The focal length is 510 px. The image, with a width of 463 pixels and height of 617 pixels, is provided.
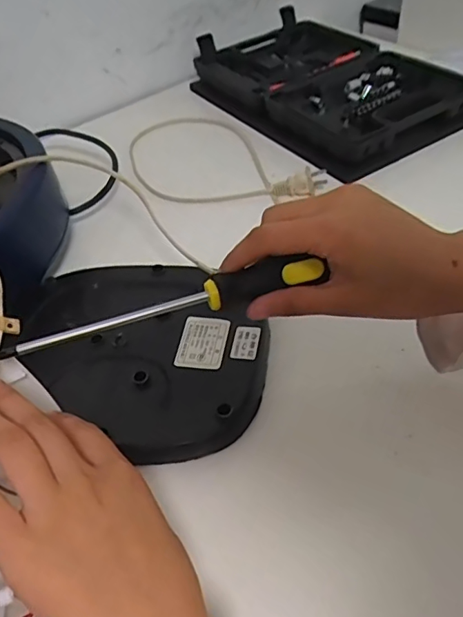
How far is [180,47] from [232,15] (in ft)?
0.412

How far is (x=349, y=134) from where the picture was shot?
22.21 inches

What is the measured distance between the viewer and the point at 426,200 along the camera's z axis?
601mm

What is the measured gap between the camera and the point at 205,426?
334 millimetres

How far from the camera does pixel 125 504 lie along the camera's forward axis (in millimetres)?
224

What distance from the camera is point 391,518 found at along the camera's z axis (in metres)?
0.388

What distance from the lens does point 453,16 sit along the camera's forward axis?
0.773m

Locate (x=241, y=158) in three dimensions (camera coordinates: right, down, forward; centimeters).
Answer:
(1.2, -17.5, 60.6)

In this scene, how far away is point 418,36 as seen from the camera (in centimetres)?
84.7

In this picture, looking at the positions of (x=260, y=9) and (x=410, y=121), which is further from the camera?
(x=260, y=9)

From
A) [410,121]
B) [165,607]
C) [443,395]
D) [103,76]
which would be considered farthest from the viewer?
[103,76]

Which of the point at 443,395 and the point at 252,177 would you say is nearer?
the point at 443,395

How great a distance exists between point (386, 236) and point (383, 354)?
13.6 centimetres

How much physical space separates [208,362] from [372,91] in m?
0.437

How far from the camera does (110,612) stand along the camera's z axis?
0.187 m

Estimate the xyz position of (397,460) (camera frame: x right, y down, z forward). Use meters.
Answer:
(0.130, 0.120, 0.389)

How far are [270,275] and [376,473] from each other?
0.658 ft

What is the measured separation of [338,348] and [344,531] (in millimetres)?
146

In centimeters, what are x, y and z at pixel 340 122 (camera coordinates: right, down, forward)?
(12.6, -21.4, 60.0)

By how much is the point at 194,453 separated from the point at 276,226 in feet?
0.522

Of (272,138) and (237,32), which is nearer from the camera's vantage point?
(272,138)

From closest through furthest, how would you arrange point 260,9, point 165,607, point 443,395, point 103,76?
point 165,607, point 443,395, point 103,76, point 260,9

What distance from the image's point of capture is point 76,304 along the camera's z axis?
43.6cm
